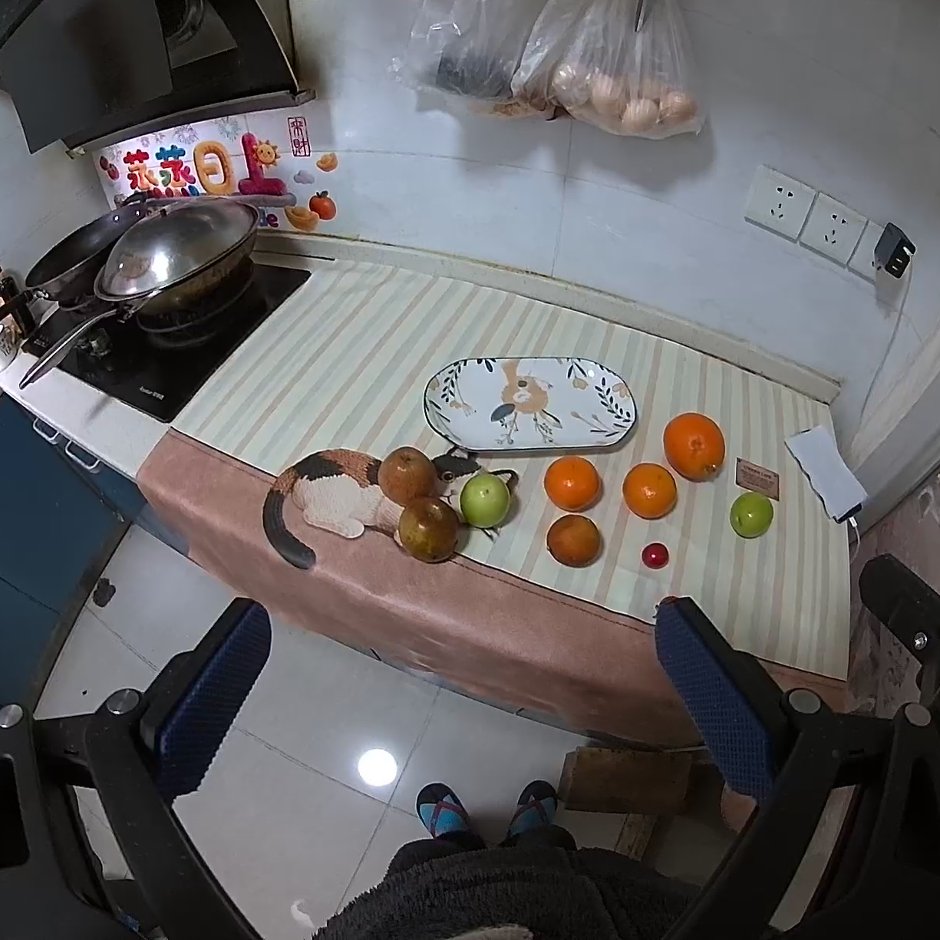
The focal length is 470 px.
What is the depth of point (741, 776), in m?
0.063
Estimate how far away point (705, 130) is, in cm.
43.4
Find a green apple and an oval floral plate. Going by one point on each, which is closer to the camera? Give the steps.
Green apple: pixel (485, 498), depth ≈ 48.8 cm
Oval floral plate: pixel (489, 404), depth ≈ 61.9 cm
Depths: 48.8 < 61.9
Answer: green apple
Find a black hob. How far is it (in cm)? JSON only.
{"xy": [118, 359], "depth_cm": 69.9}
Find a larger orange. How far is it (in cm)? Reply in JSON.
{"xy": [694, 443], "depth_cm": 51.8}
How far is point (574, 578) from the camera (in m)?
0.488
